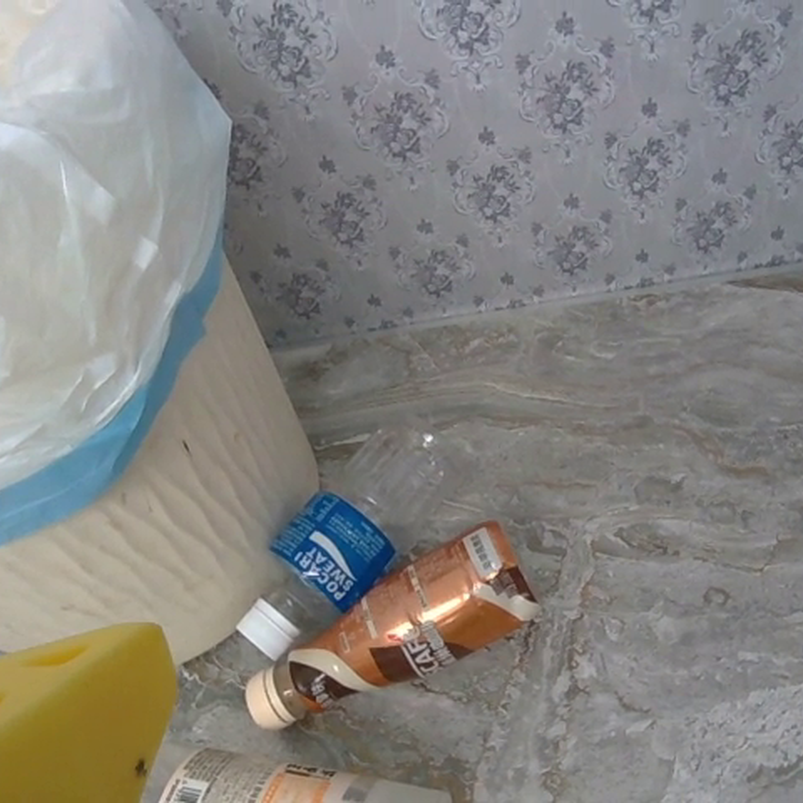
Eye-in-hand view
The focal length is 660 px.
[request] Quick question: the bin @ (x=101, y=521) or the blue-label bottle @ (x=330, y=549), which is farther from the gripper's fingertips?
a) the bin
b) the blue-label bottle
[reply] b
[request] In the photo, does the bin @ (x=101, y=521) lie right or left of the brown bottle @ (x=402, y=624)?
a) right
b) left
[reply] b
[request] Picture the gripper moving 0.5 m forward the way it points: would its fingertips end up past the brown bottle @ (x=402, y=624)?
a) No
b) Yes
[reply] b
